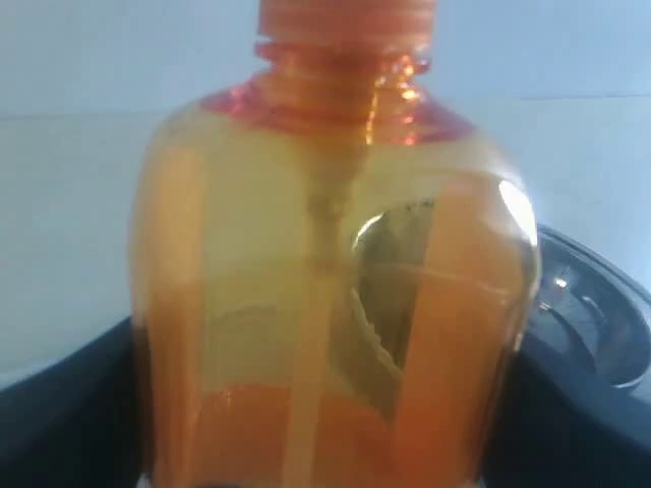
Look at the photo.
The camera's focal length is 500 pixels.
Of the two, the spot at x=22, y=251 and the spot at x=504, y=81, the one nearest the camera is the spot at x=22, y=251.
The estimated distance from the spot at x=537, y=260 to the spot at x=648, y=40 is 89 cm.
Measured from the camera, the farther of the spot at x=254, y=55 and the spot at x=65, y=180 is the spot at x=254, y=55.
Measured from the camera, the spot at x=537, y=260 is 38 cm away.
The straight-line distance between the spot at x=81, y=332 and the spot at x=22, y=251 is 9 cm.
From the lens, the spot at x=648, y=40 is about 102 cm away.
